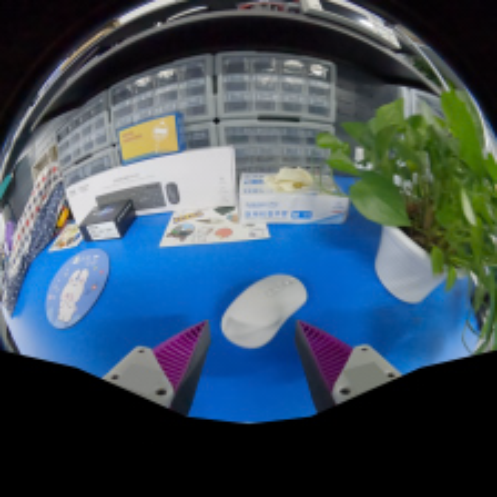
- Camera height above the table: 8.5 inches
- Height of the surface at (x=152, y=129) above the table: 8.2 inches
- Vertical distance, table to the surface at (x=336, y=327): 0.0 inches
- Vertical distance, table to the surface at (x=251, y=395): 0.0 inches
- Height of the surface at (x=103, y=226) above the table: 1.6 inches
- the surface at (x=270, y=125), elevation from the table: 7.1 inches
